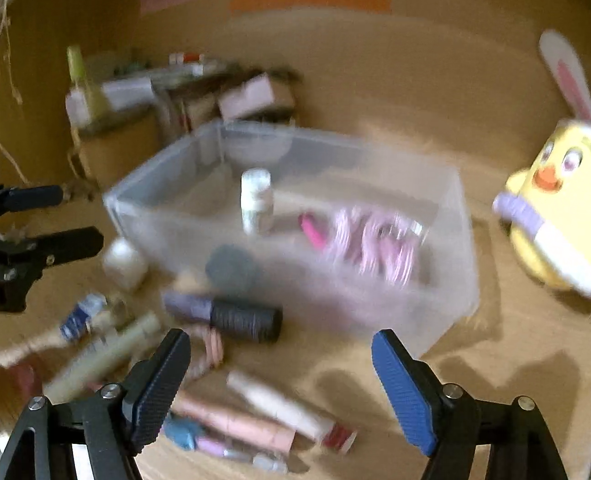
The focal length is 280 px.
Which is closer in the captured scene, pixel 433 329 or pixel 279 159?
pixel 433 329

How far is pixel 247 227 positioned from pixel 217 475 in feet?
0.68

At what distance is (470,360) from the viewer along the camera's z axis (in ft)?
0.56

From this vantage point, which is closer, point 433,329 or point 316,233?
point 433,329

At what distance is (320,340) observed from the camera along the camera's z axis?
18.7cm

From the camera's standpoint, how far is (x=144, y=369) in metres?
0.07

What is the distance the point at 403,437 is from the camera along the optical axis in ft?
0.44

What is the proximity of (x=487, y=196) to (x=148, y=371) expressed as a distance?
16.17 inches

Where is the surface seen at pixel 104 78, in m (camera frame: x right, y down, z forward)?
(-0.293, -0.264, 0.313)

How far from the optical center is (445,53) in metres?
0.24

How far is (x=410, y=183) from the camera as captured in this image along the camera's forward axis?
0.823ft

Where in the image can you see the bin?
(444,287)

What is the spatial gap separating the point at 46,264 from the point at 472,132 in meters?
0.42

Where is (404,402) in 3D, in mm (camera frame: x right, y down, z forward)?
(37, 52, 76)

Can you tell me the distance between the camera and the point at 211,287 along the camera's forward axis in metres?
0.21

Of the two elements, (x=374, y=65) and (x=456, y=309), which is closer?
(x=456, y=309)

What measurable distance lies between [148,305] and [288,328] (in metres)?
0.12

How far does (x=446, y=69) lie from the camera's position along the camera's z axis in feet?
0.82
